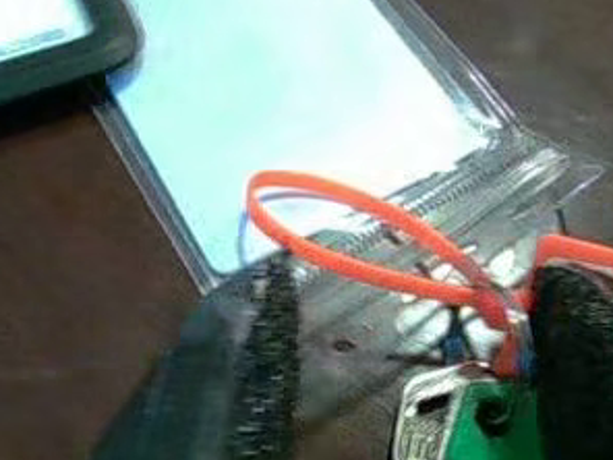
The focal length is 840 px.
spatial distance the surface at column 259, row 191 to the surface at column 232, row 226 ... 0.007 m
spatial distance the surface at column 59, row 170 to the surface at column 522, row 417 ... 0.079 m
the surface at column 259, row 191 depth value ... 0.131 m
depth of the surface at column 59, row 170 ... 0.133 m
